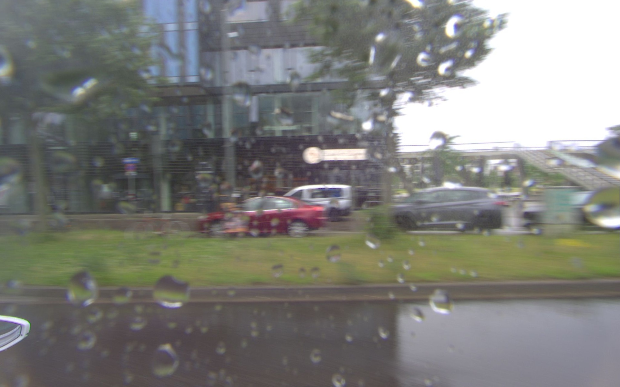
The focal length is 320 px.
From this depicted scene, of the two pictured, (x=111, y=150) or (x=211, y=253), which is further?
(x=111, y=150)

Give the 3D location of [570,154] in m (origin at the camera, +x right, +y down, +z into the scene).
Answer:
(31.78, -5.29, 38.77)

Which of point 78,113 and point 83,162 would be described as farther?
point 83,162

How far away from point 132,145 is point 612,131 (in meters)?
80.1

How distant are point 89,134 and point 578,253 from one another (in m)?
30.0

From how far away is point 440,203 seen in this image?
10520 mm

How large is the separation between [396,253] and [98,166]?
24322mm

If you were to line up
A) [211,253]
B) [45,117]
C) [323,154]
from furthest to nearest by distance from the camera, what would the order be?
[323,154] > [45,117] > [211,253]

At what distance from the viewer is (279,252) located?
22.6 ft

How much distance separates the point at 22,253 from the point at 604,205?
15845 millimetres

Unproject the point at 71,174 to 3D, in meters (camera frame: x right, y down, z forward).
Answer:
(-17.13, -1.72, 22.77)

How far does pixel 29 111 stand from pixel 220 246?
7.22 m

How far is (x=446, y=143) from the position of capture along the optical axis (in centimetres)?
3874

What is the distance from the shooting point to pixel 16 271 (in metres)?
5.60

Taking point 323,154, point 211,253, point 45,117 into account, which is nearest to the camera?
point 211,253

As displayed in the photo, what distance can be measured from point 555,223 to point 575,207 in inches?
25.5

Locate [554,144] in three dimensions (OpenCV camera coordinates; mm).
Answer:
(32600, -7083, 42376)

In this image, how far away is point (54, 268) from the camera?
19.0 feet

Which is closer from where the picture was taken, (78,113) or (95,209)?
(78,113)

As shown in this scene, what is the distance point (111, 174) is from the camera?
24.6 metres

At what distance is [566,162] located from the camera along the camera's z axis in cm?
3565

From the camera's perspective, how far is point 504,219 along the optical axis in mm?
10128

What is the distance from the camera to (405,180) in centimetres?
5095
